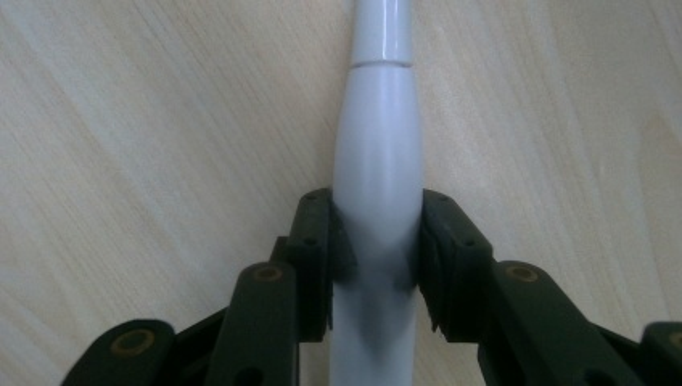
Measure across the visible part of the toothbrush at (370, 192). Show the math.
Physical size ≈ 2.2 cm
Edge pixels: (333, 192), (421, 193)
Size in pixels = sqrt((421 - 333)^2 + (193 - 192)^2) = 88 px
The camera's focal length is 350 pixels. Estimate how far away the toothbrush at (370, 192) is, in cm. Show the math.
Depth = focal length * physical size / size in pixels = 350 * 2.2 / 88 = 8.8 cm
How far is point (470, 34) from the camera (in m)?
0.10
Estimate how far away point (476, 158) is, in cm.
11.1
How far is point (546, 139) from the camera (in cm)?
11.0
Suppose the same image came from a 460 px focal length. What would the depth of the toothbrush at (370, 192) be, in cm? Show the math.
Depth = focal length * physical size / size in pixels = 460 * 2.2 / 88 = 11.5 cm
